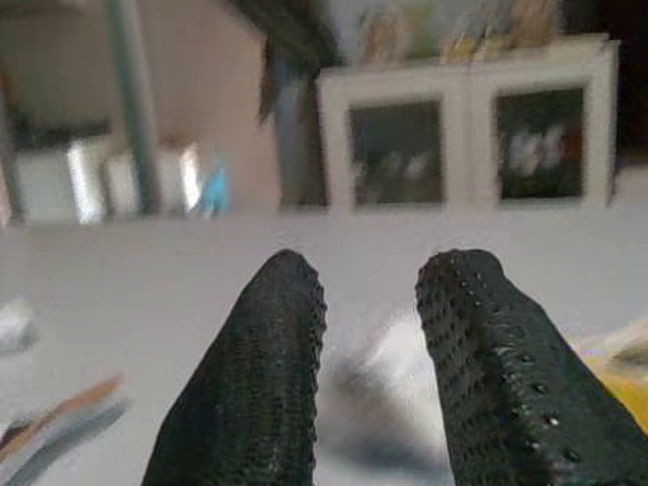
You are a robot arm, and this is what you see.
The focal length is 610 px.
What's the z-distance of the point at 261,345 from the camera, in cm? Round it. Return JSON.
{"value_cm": 7}
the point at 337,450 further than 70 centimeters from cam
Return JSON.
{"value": false}
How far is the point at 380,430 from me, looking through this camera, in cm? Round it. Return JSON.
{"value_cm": 29}
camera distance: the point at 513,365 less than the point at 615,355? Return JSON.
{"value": true}
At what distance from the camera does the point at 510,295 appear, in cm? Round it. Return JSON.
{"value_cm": 8}
